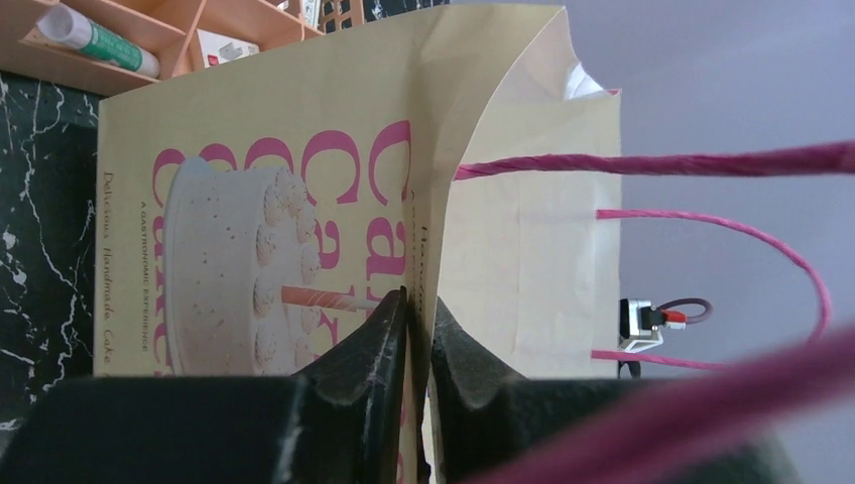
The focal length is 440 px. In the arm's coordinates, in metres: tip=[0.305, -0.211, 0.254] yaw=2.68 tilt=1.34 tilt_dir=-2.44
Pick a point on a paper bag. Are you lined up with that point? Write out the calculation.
Paper bag: at (280, 158)
Where the gripper would land if lowered straight down: (87, 320)
Offset right in the image ≈ -0.029 m (as if seen from straight overhead; perspective puts the point's pixel right of the landing spot)
Offset up in the image ≈ 0.050 m
Image right, in the arm's axes = (cos(yaw), sin(yaw)) = (cos(2.68), sin(2.68)) = (-0.895, 0.445)
Image up, in the arm's axes = (-sin(yaw), cos(yaw)) = (-0.445, -0.895)
Move = offset right · image right + offset up · image up = -0.029 · (-0.895, 0.445) + 0.050 · (-0.445, -0.895) = (0.004, -0.058) m
Target = tip + move = (0.305, -0.211) + (0.004, -0.058) = (0.309, -0.269) m
Distance to move = √(0.004² + (-0.058)²) = 0.058 m
Lined up (within 0.02 m)? 0.058 ≥ 0.02, so no
